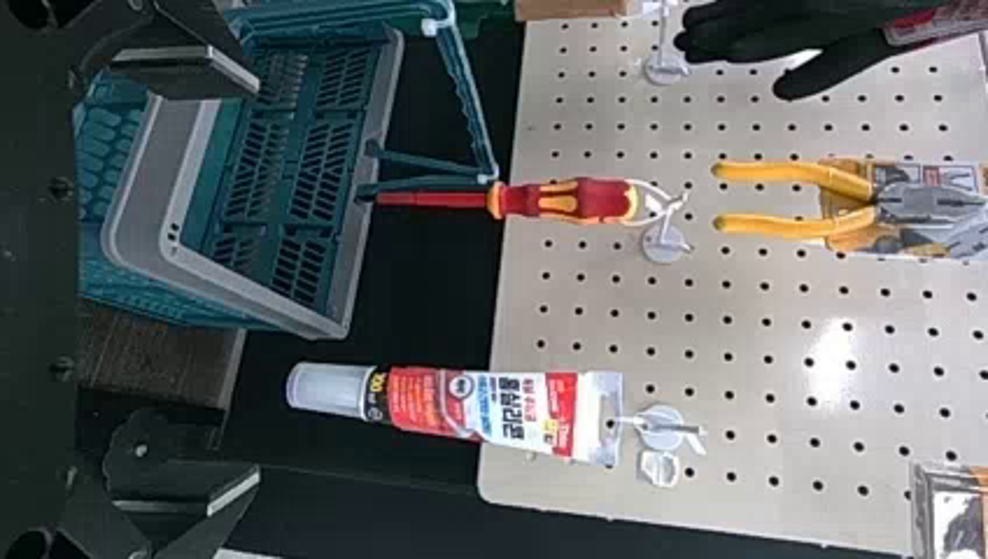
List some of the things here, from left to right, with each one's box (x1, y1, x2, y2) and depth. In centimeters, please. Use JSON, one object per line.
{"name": "teal plastic basket", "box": [77, 28, 387, 328], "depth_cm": 46.1}
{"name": "silicone sealant tube", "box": [287, 363, 622, 466], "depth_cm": 29.8}
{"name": "red screwdriver", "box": [375, 177, 638, 224], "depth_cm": 33.8}
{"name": "white pegboard", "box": [480, 21, 988, 554], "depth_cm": 37.5}
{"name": "white plastic hook", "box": [615, 405, 706, 457], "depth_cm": 37.2}
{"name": "white plastic hook", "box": [624, 179, 692, 263], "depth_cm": 41.6}
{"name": "white plastic hook", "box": [643, 0, 690, 86], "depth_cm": 46.8}
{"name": "black glove", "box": [676, 0, 951, 100], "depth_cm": 35.9}
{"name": "yellow handled pliers", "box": [713, 161, 988, 240], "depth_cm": 31.7}

